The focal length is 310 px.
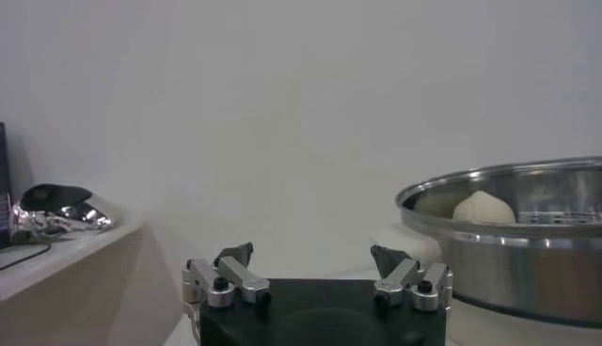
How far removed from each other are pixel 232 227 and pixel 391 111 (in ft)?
1.338

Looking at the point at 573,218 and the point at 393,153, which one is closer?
the point at 573,218

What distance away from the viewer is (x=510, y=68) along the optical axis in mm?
621

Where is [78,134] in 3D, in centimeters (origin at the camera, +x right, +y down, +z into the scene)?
(-47.1, -8.3, 64.5)

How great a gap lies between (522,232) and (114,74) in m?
0.726

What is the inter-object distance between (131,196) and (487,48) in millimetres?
796

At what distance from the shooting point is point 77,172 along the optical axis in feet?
2.143

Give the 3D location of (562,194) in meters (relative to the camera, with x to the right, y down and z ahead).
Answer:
(0.331, 0.025, 0.389)

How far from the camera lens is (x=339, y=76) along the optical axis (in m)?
0.622

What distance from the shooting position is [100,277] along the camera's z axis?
2.213 feet

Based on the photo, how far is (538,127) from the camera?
0.633 metres

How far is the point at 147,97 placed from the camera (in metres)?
0.633

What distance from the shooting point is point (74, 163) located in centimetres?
65.1

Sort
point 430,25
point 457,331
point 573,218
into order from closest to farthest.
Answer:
point 457,331 < point 573,218 < point 430,25

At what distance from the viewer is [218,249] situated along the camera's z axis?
663mm

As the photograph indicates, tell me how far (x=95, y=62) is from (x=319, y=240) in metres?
0.592

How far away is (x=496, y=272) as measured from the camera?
23.4 centimetres

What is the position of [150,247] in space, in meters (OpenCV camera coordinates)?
(-0.327, 0.158, 0.665)

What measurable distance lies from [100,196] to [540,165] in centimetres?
78.2

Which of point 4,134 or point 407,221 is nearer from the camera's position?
point 407,221

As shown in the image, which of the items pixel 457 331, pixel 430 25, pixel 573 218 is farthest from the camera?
pixel 430 25

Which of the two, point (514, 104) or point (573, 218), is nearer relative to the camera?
point (573, 218)

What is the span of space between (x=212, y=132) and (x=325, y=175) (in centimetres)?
25.1
